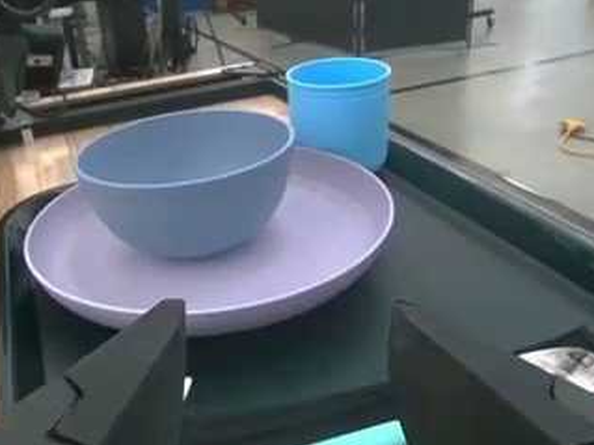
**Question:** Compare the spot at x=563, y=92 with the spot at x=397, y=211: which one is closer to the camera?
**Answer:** the spot at x=397, y=211

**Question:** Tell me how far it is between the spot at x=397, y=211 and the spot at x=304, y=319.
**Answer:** around 15.5 cm

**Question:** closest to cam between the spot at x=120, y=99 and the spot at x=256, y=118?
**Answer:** the spot at x=256, y=118

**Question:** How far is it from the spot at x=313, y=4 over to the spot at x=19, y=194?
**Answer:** around 428.5 cm

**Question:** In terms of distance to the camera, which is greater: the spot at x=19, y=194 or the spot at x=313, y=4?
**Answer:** the spot at x=313, y=4

